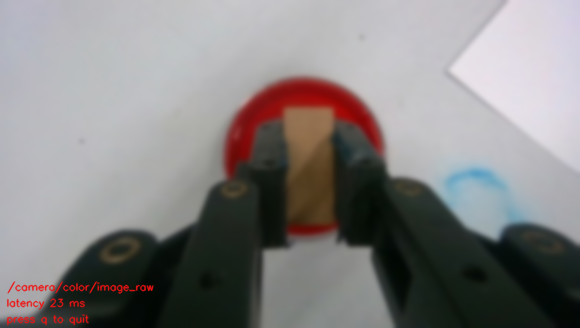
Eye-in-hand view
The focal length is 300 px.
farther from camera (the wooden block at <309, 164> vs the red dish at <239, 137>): the red dish
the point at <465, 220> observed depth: 14.9 cm
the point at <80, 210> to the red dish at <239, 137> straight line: 9.8 cm
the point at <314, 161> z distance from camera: 10.1 cm
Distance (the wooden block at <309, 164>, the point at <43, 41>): 18.2 cm
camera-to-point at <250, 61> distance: 16.4 cm
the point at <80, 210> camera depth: 15.9 cm
